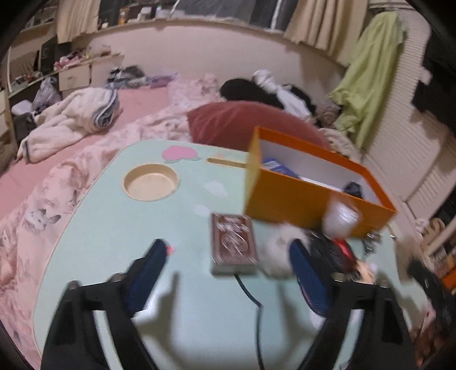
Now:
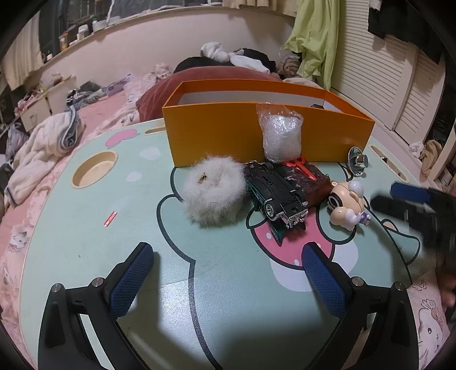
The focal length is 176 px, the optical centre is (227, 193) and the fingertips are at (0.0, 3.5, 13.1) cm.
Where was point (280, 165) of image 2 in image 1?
[330, 242]
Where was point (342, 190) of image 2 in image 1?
[363, 269]
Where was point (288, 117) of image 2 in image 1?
[350, 209]
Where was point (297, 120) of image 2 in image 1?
[353, 214]
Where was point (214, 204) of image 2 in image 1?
[285, 266]
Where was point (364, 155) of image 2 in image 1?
[380, 236]
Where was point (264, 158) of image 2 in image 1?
[319, 231]
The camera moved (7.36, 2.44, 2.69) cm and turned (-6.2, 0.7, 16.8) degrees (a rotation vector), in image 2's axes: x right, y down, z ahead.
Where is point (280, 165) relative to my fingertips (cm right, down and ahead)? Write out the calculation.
In image 1: (330, 242)
Lens distortion: too large to triangulate
Depth by eye ≈ 13.9 cm
Right of the camera = (x − centre x) × depth / focal length = (280 − 227) × 13.9 / 176 = 4.2 cm
Down from the camera = (y − centre y) × depth / focal length = (165 − 193) × 13.9 / 176 = -2.2 cm
Offset = (right, down, depth) − fingertips = (4.2, -2.2, 13.9) − (0.0, 3.5, 13.1) = (4.2, -5.7, 0.8) cm
If I closed now, would that point be between the fingertips? no
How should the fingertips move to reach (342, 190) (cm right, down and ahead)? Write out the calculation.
In image 1: (363, 269)
Lens distortion: too large to triangulate
Depth by eye ≈ 11.8 cm
Right of the camera ≈ 9.1 cm
Down from the camera ≈ -0.2 cm
Offset = (right, down, depth) − fingertips = (9.1, -0.2, 11.8) − (0.0, 3.5, 13.1) = (9.1, -3.7, -1.3) cm
If I closed now, would that point be between the fingertips? no
